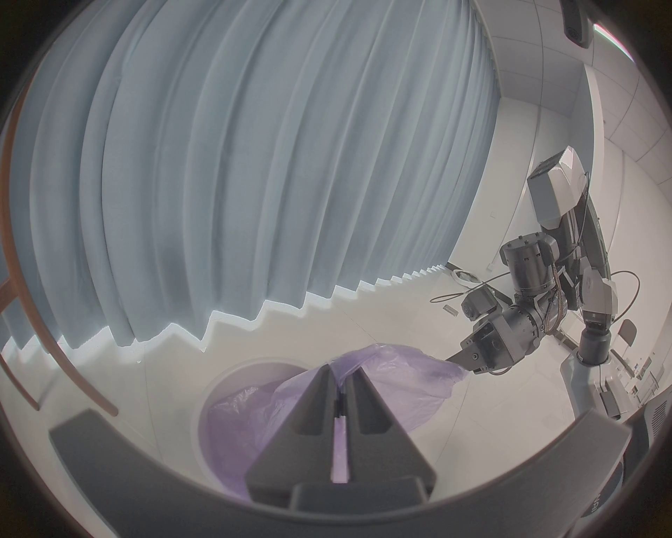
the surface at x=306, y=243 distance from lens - 63.5 cm
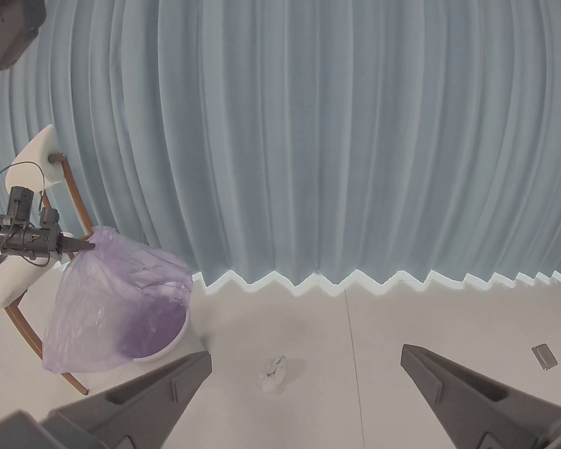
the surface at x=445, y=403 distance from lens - 4.4 cm
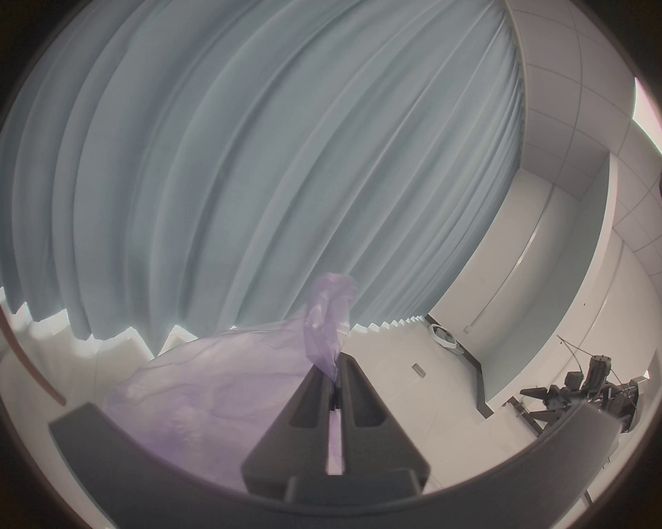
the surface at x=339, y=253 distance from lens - 65.1 cm
